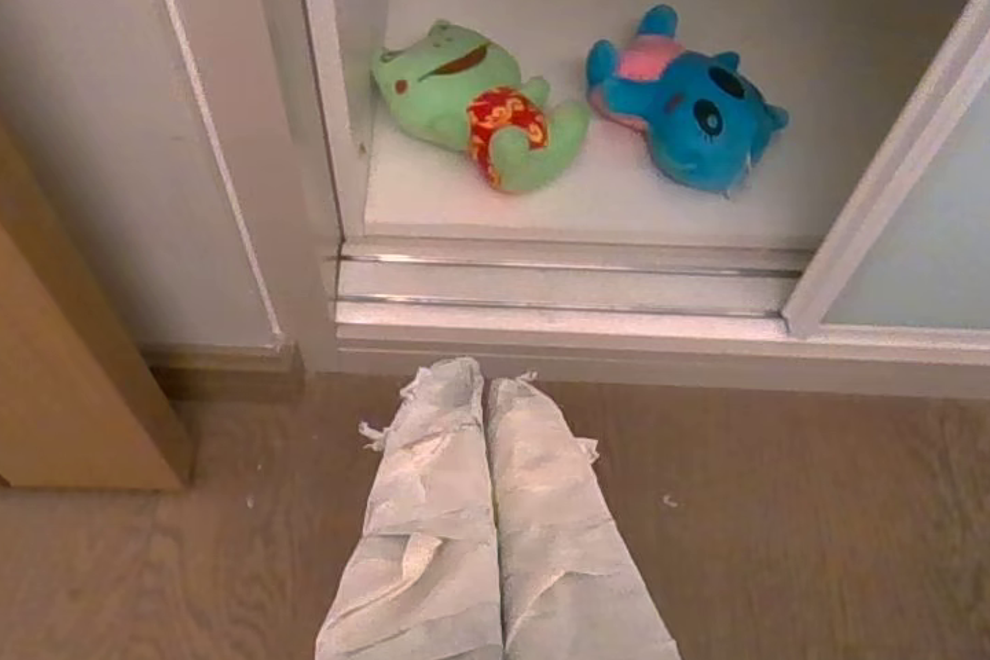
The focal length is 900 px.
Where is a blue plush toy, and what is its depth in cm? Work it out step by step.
Location: (685, 96)
Edge pixels: (629, 43), (751, 168)
Apparent span = sqrt((751 - 629)**2 + (168 - 43)**2) = 175 px
Real span ~ 15.3 cm
Depth = focal length * real span / apparent span = 900 * 15.3 / 175 = 78.7 cm
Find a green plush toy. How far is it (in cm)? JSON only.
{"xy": [479, 106], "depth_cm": 75.2}
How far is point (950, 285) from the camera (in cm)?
67.1
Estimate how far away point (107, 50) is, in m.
0.48
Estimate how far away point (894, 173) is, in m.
0.55
